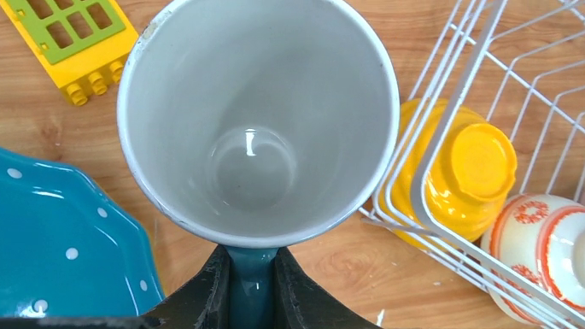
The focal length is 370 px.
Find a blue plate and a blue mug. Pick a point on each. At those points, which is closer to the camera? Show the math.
Blue plate: at (14, 244), depth: about 21.0 cm
Blue mug: at (259, 103), depth: about 14.7 cm
Comparison: 14.7 < 21.0
Closer to the camera: blue mug
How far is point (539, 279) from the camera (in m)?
0.27
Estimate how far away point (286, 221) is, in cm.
11.7
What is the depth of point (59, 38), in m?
0.24
